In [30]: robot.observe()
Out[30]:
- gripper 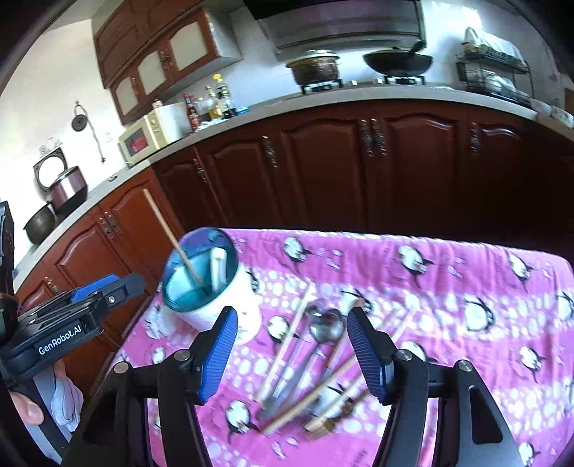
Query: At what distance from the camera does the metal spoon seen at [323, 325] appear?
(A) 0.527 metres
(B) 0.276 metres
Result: (B)
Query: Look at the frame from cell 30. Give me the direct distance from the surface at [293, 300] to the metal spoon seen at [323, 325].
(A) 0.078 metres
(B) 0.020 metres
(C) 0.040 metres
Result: (A)
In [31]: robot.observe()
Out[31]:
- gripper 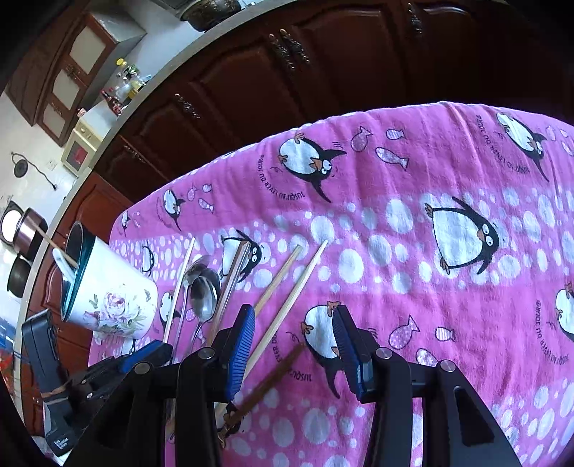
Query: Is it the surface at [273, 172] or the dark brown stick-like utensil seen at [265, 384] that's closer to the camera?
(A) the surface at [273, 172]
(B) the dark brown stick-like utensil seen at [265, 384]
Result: (B)
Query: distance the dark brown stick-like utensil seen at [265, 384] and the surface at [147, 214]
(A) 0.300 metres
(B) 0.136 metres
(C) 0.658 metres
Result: (A)
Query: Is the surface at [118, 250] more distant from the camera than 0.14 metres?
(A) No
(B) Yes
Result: (B)
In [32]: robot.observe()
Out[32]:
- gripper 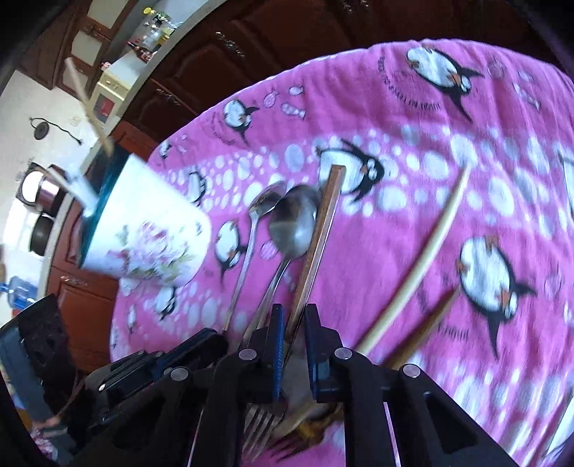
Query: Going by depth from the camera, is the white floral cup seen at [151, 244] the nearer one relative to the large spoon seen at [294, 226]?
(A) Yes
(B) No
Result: (B)
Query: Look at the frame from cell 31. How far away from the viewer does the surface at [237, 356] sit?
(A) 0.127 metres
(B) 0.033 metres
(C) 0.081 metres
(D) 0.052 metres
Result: (C)
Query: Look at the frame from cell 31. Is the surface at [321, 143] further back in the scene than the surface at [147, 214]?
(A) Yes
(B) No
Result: (B)
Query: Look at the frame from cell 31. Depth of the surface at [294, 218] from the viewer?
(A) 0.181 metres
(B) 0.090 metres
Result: (A)
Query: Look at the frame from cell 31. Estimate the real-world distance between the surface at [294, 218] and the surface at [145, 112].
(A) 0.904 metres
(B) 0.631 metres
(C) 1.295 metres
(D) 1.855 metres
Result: (A)
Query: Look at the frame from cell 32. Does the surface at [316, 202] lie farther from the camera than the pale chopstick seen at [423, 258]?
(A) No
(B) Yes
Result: (B)
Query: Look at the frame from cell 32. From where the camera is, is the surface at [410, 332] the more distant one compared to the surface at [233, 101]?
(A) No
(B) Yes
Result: (A)
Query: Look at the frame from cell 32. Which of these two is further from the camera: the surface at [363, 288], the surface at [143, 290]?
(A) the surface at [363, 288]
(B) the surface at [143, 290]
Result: (B)
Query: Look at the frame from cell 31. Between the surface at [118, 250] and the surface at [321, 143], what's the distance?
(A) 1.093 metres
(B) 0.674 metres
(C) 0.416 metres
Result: (C)
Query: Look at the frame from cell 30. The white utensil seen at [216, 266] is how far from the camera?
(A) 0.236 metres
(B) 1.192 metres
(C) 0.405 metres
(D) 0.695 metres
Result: (A)
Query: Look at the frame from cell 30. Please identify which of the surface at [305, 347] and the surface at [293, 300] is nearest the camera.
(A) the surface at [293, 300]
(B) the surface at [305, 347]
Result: (B)
